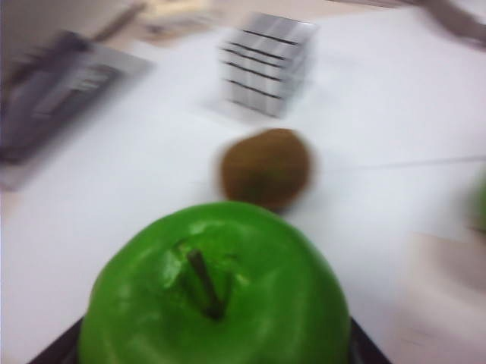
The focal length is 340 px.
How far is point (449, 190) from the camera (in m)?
0.26
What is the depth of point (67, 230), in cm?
26.7
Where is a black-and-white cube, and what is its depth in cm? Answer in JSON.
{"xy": [266, 62], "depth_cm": 27.0}
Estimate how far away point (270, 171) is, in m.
0.23
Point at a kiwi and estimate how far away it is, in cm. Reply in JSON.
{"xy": [266, 167], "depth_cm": 22.5}
